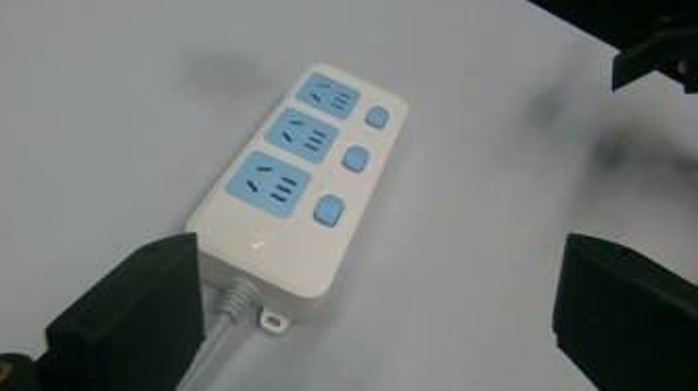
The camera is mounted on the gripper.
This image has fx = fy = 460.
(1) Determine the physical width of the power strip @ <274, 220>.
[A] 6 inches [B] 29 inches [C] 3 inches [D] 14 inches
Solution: C
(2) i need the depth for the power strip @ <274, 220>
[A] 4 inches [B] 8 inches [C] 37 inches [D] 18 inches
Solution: B
